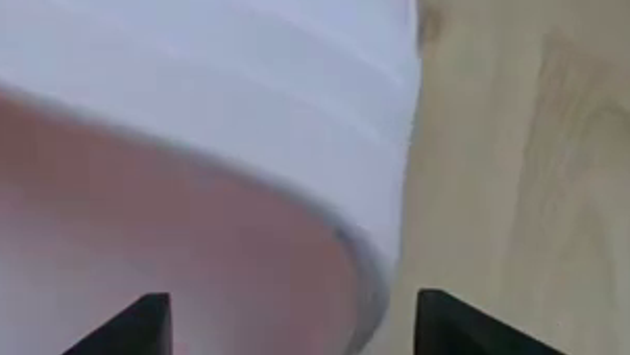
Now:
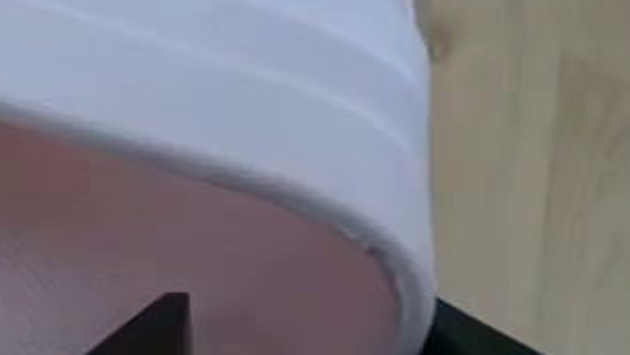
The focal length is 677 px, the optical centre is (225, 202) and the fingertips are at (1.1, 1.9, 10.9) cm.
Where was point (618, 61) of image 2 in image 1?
[603, 40]
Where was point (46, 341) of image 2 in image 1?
[58, 305]
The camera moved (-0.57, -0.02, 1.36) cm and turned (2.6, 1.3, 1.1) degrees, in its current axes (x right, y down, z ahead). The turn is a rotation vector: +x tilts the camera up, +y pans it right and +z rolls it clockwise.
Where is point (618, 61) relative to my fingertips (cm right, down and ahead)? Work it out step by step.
Same point in image 1: (603, 40)
Lens distortion: small
Corrected for the turn = (603, 40) rotated by (-2.6, -1.3, -1.1) degrees = (577, 67)
Shift in x = 577 - 618 = -41 px
Pixels from centre = 577 - 225 = 352 px
Depth = (focal length * move right - pixels from centre * move ahead) / shift = (677 * (-0.57) - 352 * 1.36) / (-41) = (-385.89 - 478.72) / (-41) = -864.61 / (-41) = 21.1 cm
Right of the camera: about 12.4 cm
Down from the camera: about -4.4 cm
From the fingertips = (right, down, depth) - fingertips = (12.4, -4.4, 21.1) - (1.1, 1.9, 10.9) = (11.3, -6.3, 10.2) cm
Between the fingers? no
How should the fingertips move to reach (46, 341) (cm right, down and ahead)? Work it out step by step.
Same point in image 1: (58, 305)
Lens distortion: too large to triangulate
Estimated depth: about 11.0 cm
Right of the camera = (x - centre x) * depth / focal length = (46 - 225) * 11.0 / 677 = -2.9 cm
Down from the camera = (y - centre y) * depth / focal length = (341 - 202) * 11.0 / 677 = 2.3 cm
From the fingertips = (right, down, depth) - fingertips = (-2.9, 2.3, 11.0) - (1.1, 1.9, 10.9) = (-4.0, 0.4, 0.1) cm
Between the fingers? maybe
